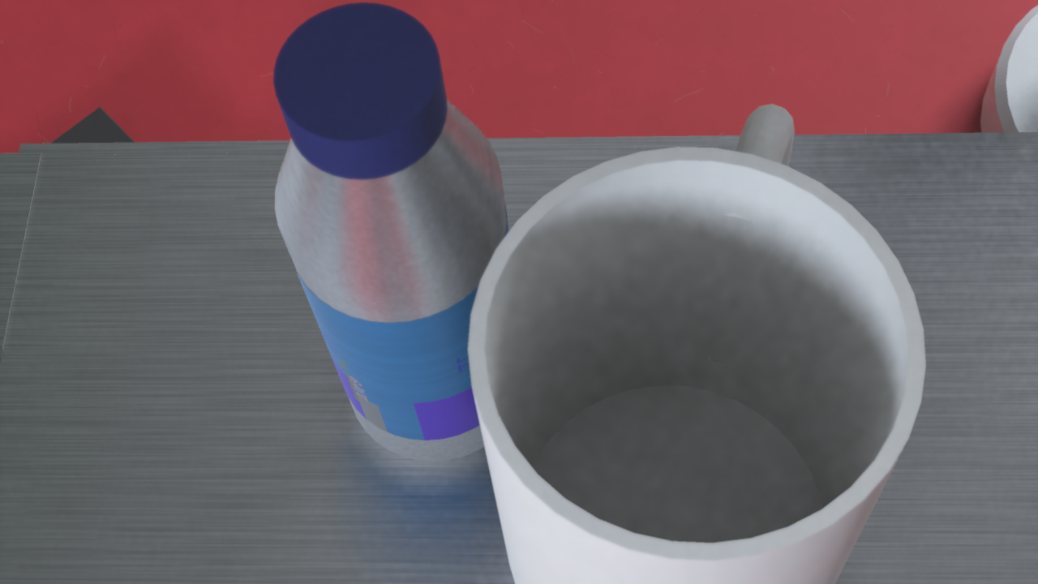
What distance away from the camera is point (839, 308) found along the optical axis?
29.5cm

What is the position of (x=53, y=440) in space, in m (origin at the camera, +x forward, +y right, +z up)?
(0.381, -0.121, -0.039)

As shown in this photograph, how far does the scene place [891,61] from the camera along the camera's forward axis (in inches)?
26.99

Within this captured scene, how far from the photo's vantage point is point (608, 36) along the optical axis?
70.1 cm

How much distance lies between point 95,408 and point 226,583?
0.062m

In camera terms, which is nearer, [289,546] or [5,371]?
[289,546]

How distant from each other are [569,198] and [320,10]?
46.9cm

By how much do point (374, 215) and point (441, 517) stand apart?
0.380ft

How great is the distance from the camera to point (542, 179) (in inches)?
16.10

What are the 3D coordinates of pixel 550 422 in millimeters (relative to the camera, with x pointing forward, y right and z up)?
(360, 8, -32)

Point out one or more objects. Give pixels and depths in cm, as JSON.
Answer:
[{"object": "mug", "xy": [692, 371], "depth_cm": 36.5}]

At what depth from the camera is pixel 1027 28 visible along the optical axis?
64.7 cm

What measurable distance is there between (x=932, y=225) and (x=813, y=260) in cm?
11.8

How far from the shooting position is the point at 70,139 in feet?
2.065

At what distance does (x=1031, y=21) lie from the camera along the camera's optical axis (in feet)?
2.129

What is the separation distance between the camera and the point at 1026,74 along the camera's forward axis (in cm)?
63.7

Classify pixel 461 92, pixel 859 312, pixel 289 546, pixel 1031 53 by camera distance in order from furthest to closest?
pixel 461 92, pixel 1031 53, pixel 289 546, pixel 859 312

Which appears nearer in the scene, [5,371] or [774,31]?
[5,371]
